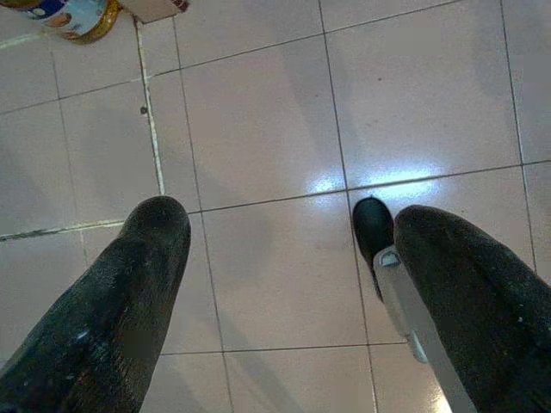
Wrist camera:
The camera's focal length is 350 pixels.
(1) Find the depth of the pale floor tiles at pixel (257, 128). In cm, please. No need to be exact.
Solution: 66 centimetres
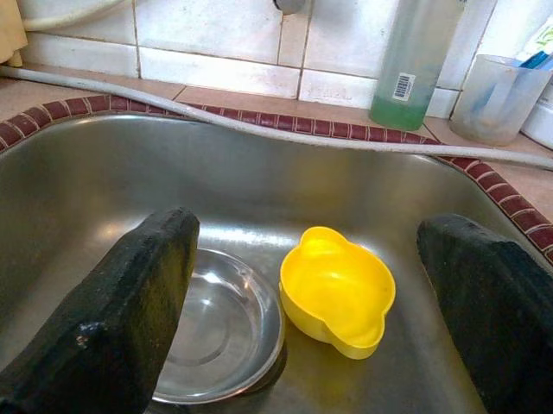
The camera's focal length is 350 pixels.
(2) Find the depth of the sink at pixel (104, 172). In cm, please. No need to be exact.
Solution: 34 centimetres
